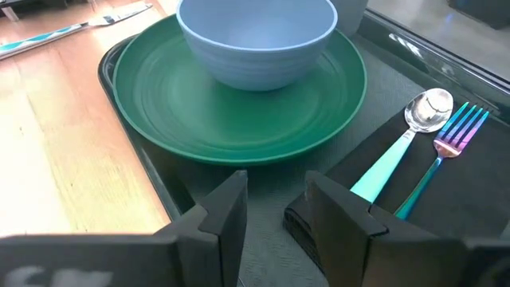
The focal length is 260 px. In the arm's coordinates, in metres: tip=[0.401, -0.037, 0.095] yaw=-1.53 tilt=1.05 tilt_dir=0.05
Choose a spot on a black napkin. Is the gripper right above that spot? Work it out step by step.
Black napkin: at (470, 199)
Spot straight below the gripper: (270, 254)
Gap right in the picture ≈ 0.168 m
Gap up in the picture ≈ 0.044 m
Picture right, in the arm's axes = (cos(yaw), sin(yaw)) = (cos(-1.53), sin(-1.53)) = (0.041, -0.999)
Picture up, in the arm's axes = (-sin(yaw), cos(yaw)) = (0.999, 0.041)
Move = gap right × picture right + gap up × picture up = 0.168 × (0.041, -0.999) + 0.044 × (0.999, 0.041) = (0.051, -0.166) m
New position = tip + move = (0.401, -0.037) + (0.051, -0.166) = (0.452, -0.203) m
Length of the move = √(0.051² + (-0.166)²) = 0.174 m
Lined up (within 0.02 m)? 0.174 ≥ 0.02, so no
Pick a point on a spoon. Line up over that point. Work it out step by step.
Spoon: at (398, 147)
Spot straight below the gripper: (270, 254)
Gap right in the picture ≈ 0.123 m
Gap up in the picture ≈ 0.094 m
Picture right, in the arm's axes = (cos(yaw), sin(yaw)) = (cos(-1.53), sin(-1.53)) = (0.041, -0.999)
Picture up, in the arm's axes = (-sin(yaw), cos(yaw)) = (0.999, 0.041)
Move = gap right × picture right + gap up × picture up = 0.123 × (0.041, -0.999) + 0.094 × (0.999, 0.041) = (0.099, -0.119) m
New position = tip + move = (0.401, -0.037) + (0.099, -0.119) = (0.500, -0.156) m
Length of the move = √(0.099² + (-0.119)²) = 0.155 m
Lined up before moving (within 0.02 m)? 0.155 ≥ 0.02, so no
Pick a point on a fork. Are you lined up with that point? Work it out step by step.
Fork: at (446, 151)
Spot straight below the gripper: (270, 254)
Gap right in the picture ≈ 0.168 m
Gap up in the picture ≈ 0.091 m
Picture right, in the arm's axes = (cos(yaw), sin(yaw)) = (cos(-1.53), sin(-1.53)) = (0.041, -0.999)
Picture up, in the arm's axes = (-sin(yaw), cos(yaw)) = (0.999, 0.041)
Move = gap right × picture right + gap up × picture up = 0.168 × (0.041, -0.999) + 0.091 × (0.999, 0.041) = (0.098, -0.164) m
New position = tip + move = (0.401, -0.037) + (0.098, -0.164) = (0.499, -0.201) m
Length of the move = √(0.098² + (-0.164)²) = 0.191 m
Lined up (within 0.02 m)? 0.191 ≥ 0.02, so no
